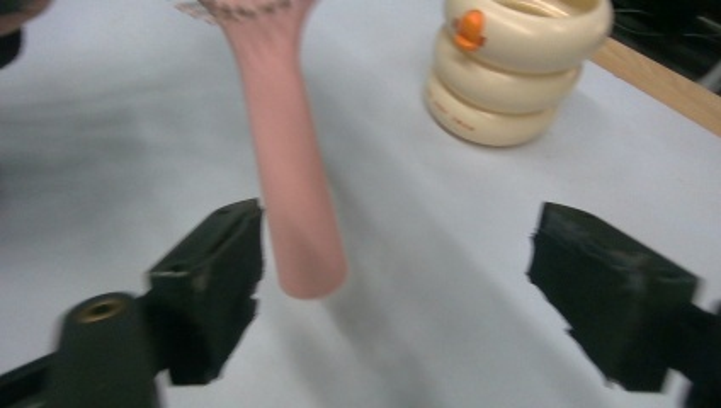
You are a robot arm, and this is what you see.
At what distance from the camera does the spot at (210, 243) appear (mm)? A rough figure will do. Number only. 73
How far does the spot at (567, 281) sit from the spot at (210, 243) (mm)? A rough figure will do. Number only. 75
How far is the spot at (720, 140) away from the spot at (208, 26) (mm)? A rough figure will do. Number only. 457
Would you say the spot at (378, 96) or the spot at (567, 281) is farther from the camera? spot at (378, 96)
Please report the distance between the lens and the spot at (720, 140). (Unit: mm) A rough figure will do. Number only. 299
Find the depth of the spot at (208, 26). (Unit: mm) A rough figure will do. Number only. 352
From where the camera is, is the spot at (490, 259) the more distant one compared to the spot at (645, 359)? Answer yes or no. Yes
